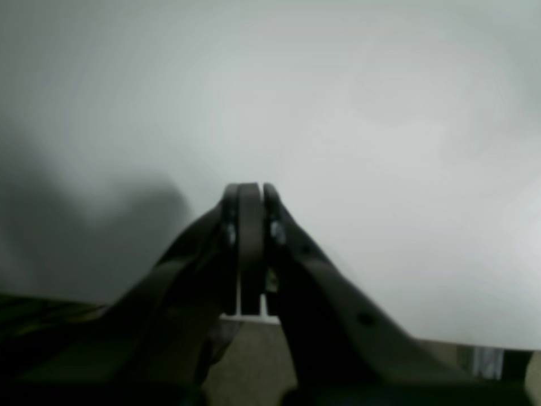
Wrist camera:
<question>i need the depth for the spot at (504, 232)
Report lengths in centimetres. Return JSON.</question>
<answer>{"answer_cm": 16.5}</answer>
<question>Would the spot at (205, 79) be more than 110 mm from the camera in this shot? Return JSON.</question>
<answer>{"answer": true}</answer>
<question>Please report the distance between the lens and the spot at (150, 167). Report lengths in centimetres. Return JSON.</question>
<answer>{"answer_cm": 21.7}</answer>
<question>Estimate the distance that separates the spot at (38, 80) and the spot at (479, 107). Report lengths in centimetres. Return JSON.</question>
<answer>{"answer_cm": 31.8}</answer>
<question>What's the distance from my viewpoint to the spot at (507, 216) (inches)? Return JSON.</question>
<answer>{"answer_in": 6.5}</answer>
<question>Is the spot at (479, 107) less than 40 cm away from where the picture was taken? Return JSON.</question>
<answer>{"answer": true}</answer>
